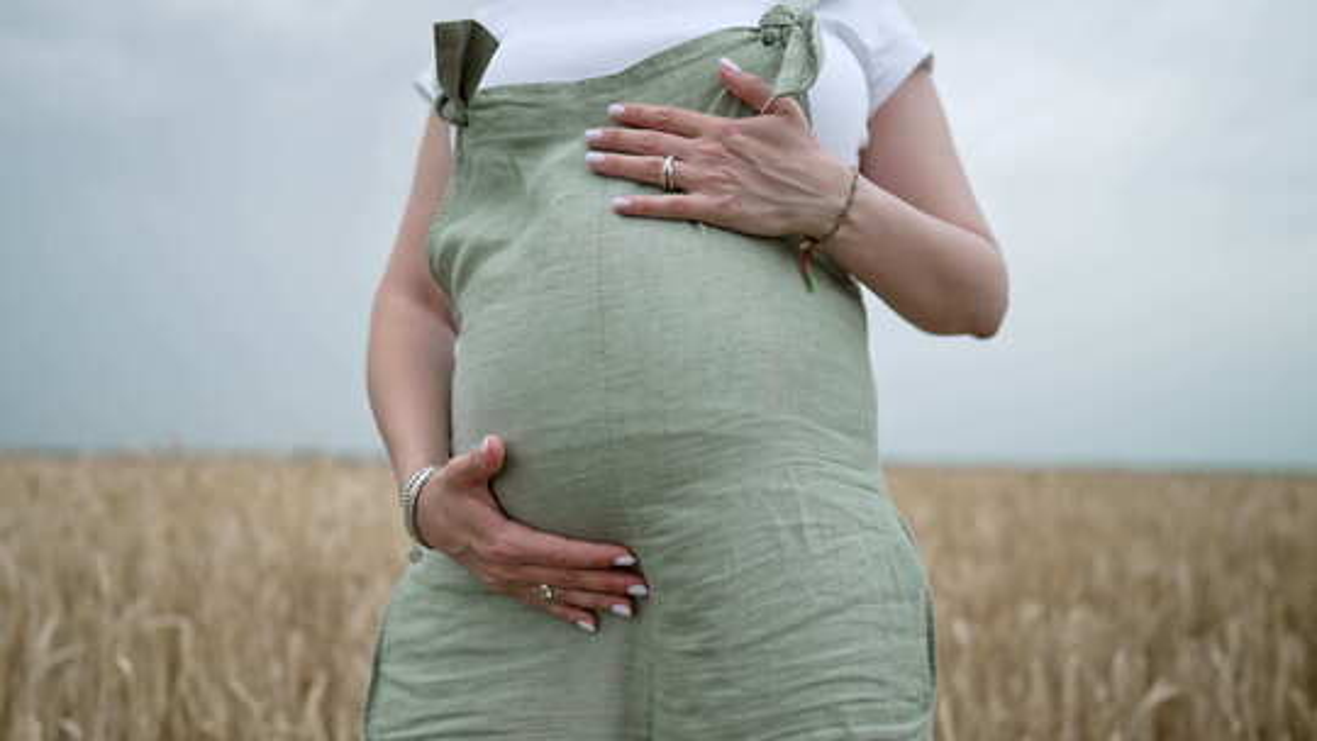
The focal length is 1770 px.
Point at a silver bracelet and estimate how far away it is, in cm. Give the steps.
Pixel: (410, 500)
Opposite edges: (413, 539), (418, 471)
Apparent span = sqrt((418 - 413)^2 + (539 - 471)^2) = 68 px
Real span: about 4.8 cm
Depth = focal length * real span / apparent span = 1770 * 4.8 / 68 = 124.9 cm
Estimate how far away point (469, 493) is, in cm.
116.9
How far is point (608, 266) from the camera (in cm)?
111.7
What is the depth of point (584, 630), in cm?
115.4
